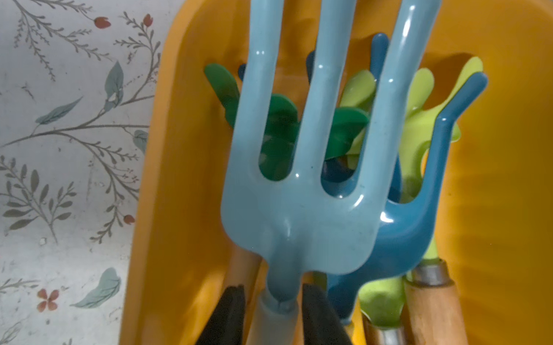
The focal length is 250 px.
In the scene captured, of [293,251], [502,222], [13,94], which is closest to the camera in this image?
[293,251]

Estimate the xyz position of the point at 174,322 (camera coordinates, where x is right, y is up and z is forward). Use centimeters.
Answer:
(-4.5, -6.2, 11.1)

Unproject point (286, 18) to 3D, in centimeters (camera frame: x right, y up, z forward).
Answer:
(0.4, 6.9, 11.4)

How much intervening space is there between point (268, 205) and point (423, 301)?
90mm

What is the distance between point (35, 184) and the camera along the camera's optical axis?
138 millimetres

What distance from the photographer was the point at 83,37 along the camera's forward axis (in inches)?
5.66

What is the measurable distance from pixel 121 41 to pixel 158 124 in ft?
0.322

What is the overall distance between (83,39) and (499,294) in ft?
0.848

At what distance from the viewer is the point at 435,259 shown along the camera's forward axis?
12.6 cm

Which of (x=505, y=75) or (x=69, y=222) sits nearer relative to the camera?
(x=505, y=75)

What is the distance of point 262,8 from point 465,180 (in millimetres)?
132

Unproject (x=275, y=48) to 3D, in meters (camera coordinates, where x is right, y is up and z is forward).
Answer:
(0.000, 0.046, 0.096)

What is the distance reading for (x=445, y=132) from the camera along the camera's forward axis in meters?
0.116

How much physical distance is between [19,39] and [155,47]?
0.081 meters

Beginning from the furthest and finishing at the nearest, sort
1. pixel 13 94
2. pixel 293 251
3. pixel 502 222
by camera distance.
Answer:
pixel 13 94, pixel 502 222, pixel 293 251

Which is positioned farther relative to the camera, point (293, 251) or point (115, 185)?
point (115, 185)

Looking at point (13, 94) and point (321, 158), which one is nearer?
point (321, 158)

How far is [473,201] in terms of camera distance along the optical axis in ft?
0.435

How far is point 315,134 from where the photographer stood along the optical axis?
97mm

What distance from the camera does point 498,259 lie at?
0.121m

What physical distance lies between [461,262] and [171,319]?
14.9cm

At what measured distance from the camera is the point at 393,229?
0.358 ft

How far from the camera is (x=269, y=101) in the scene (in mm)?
100
